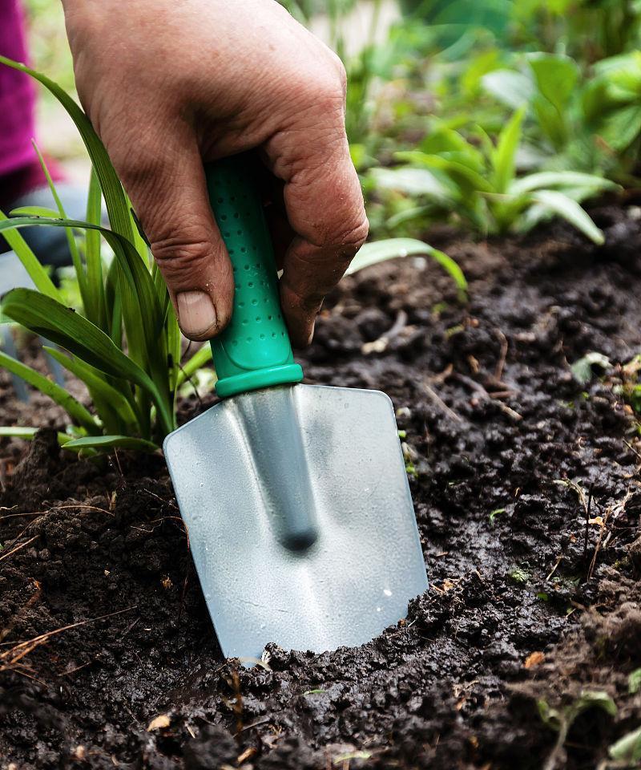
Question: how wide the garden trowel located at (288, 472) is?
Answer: roughly 8.4 centimeters

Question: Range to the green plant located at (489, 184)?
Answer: Around 62.0 centimeters.

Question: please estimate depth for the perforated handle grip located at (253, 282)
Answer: Somewhere near 42.2 centimeters.

